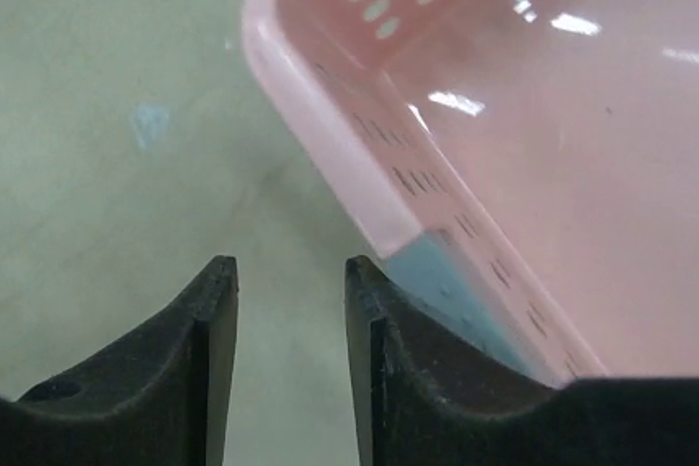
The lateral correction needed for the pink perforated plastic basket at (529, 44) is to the right.
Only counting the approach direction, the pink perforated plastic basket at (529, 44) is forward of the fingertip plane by 0.079 metres.
